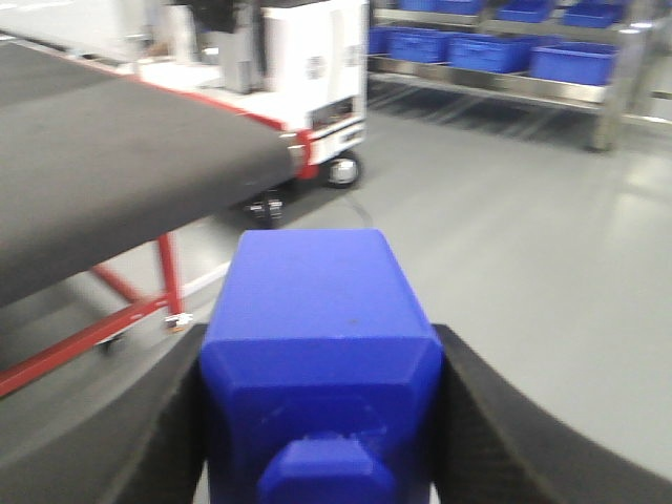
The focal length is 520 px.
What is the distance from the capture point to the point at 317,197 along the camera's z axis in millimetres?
2430

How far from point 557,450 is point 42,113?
1.059 meters

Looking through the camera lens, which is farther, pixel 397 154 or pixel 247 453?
pixel 397 154

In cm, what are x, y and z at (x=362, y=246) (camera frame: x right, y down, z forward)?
(1.1, 0.5, 14.9)

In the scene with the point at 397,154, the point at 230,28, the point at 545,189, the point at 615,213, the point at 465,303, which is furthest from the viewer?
the point at 397,154

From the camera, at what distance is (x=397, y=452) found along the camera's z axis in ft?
0.312

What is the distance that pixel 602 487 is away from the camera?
0.063 metres

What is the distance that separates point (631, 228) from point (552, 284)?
559 mm

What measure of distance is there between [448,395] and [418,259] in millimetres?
1876

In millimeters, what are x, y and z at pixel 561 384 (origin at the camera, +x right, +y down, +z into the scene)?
(628, 413, 1389)

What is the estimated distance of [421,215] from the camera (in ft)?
7.321

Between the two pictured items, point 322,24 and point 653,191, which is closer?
point 322,24

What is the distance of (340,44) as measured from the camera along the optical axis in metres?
2.076

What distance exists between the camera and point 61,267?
0.662 m

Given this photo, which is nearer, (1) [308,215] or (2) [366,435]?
(2) [366,435]

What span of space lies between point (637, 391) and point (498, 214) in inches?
38.60

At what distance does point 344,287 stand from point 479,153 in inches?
111.83

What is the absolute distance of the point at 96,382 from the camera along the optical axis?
144.3cm

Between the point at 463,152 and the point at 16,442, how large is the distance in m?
2.344

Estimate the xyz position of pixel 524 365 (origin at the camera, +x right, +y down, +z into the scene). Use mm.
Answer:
(555, 380, 1453)

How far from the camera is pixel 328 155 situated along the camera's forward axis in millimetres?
2283

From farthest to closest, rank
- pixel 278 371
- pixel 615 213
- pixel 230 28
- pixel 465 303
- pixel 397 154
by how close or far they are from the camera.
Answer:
pixel 397 154 > pixel 615 213 > pixel 230 28 > pixel 465 303 > pixel 278 371

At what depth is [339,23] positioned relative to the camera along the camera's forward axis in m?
2.025
